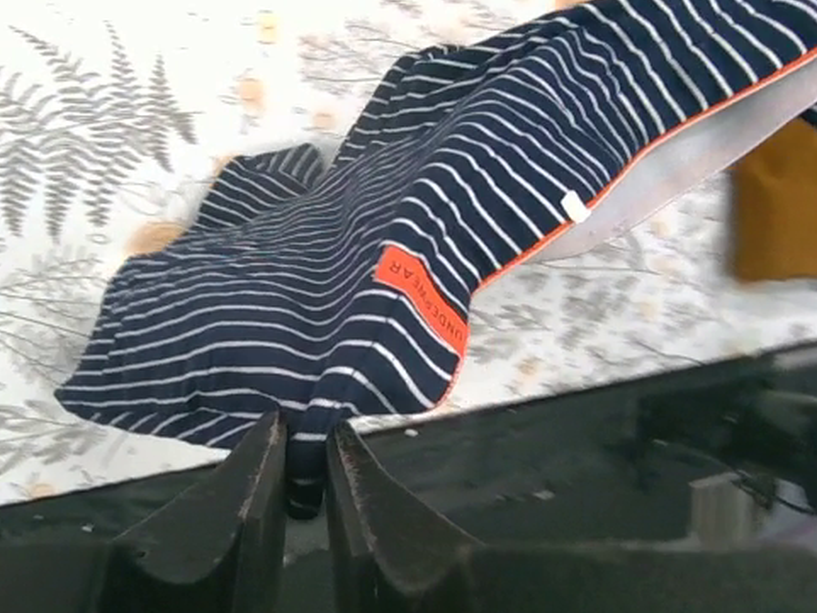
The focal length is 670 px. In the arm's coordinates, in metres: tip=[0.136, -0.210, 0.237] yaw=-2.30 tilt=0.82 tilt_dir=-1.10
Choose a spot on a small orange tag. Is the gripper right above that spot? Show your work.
Small orange tag: pixel (401, 270)
Going straight down, the gripper lands at: (305, 433)
Error right in the image ≈ 0.022 m
Error up in the image ≈ 0.036 m
Image right, in the arm's axes = (cos(yaw), sin(yaw)) = (cos(-2.30), sin(-2.30)) = (-0.666, -0.746)
Image up, in the arm's axes = (-sin(yaw), cos(yaw)) = (0.746, -0.666)
Move = error right × image right + error up × image up = 0.022 × (-0.666, -0.746) + 0.036 × (0.746, -0.666) = (0.012, -0.040) m
Target = tip + move = (0.136, -0.210) + (0.012, -0.040) = (0.148, -0.250) m
Distance to move = √(0.012² + (-0.040)²) = 0.042 m
Lined up (within 0.02 m)? 0.042 ≥ 0.02, so no
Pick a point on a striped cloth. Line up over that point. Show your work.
Striped cloth: pixel (311, 299)
Going straight down, the gripper lands at: (305, 433)
Error right in the image ≈ 0.010 m
Error up in the image ≈ 0.028 m
Image right, in the arm's axes = (cos(yaw), sin(yaw)) = (cos(-2.30), sin(-2.30)) = (-0.666, -0.746)
Image up, in the arm's axes = (-sin(yaw), cos(yaw)) = (0.746, -0.666)
Move = error right × image right + error up × image up = 0.010 × (-0.666, -0.746) + 0.028 × (0.746, -0.666) = (0.014, -0.026) m
Target = tip + move = (0.136, -0.210) + (0.014, -0.026) = (0.150, -0.236) m
Distance to move = √(0.014² + (-0.026)²) = 0.030 m
Lined up already (within 0.02 m)? 0.030 ≥ 0.02, so no
